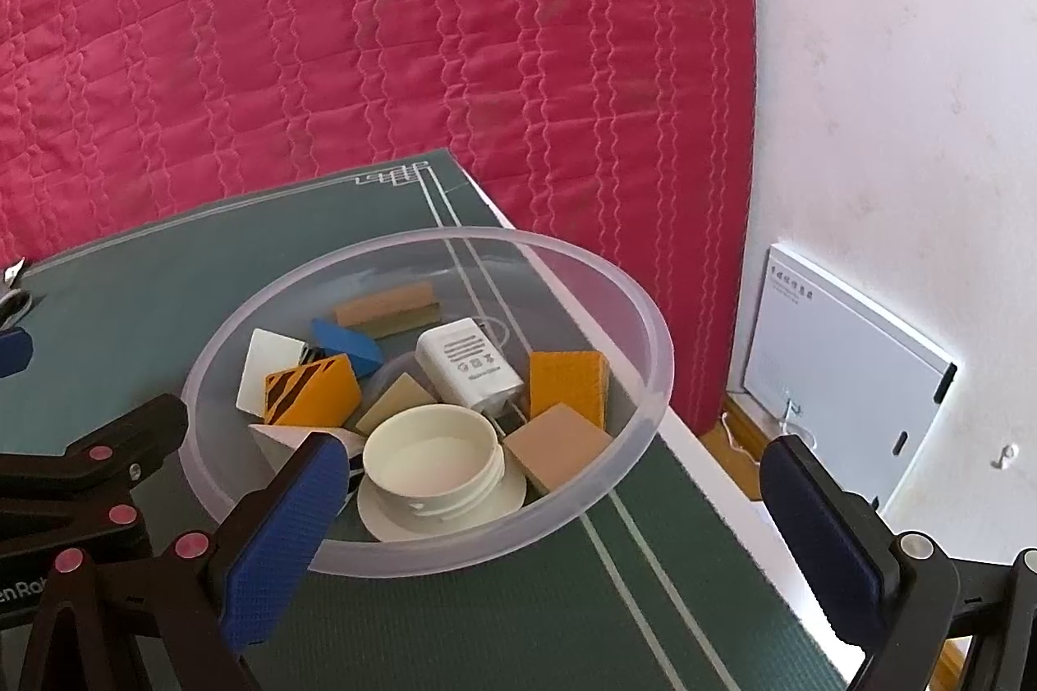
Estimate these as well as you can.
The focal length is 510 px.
Which way along the image's horizontal axis does the orange block @ (566, 384) need to go to meet the orange black-striped wedge? Select left or right.
(a) right
(b) left
=> b
Moving the tan wooden tile toward the orange black-striped wedge: is that a move to the left or to the right in this view?
(a) left
(b) right
=> a
Horizontally in the photo, is the path from the white rectangular adapter to the orange black-striped wedge to the right or to the left?
(a) right
(b) left
=> b
Would the robot find the white rectangular adapter too wide for its fingers, which open to 82 millimeters?
(a) Yes
(b) No
=> b
Someone wants to drag the bowl @ (632, 327) to the cream round jar. Do they drag it right or left in the picture?
(a) right
(b) left
=> b
